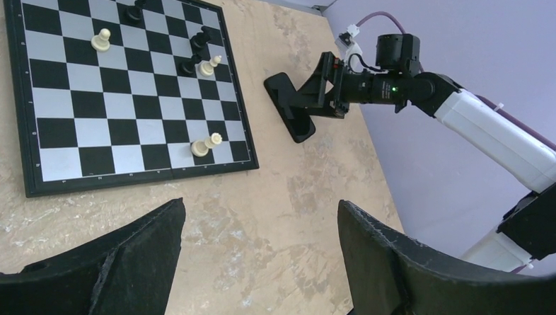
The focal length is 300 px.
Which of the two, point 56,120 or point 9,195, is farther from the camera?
point 56,120

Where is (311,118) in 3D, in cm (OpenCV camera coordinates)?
(7.7, -9.0, 70.3)

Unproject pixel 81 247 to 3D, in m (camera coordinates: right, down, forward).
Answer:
(-0.058, 0.026, 0.088)

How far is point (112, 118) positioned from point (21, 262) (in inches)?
7.11

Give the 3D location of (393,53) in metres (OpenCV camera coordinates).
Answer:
(0.197, -0.177, 0.515)

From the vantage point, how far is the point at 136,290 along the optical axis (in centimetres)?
9.5

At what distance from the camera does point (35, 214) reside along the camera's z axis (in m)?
0.32

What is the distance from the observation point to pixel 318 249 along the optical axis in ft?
1.97

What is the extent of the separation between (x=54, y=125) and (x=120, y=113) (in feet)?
0.24

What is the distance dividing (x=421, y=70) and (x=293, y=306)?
468mm

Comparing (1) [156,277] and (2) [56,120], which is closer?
(1) [156,277]

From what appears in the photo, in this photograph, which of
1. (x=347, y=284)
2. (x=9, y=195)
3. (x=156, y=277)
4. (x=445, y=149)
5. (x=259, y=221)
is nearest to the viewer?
(x=156, y=277)

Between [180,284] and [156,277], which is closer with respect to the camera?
[156,277]

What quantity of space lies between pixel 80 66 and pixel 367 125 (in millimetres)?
724

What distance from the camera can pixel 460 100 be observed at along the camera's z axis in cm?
47.4

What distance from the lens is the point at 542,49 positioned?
617 millimetres

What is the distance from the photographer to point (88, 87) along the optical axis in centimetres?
37.0

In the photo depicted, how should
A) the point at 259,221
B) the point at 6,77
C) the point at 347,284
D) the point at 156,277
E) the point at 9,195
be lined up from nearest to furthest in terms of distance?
the point at 156,277, the point at 9,195, the point at 6,77, the point at 259,221, the point at 347,284

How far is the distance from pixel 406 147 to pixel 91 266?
0.85 m

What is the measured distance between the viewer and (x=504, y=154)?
1.489 feet

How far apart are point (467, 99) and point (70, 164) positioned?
0.55m

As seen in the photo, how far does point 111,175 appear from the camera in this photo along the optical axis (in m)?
0.36

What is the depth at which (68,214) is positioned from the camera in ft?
1.11
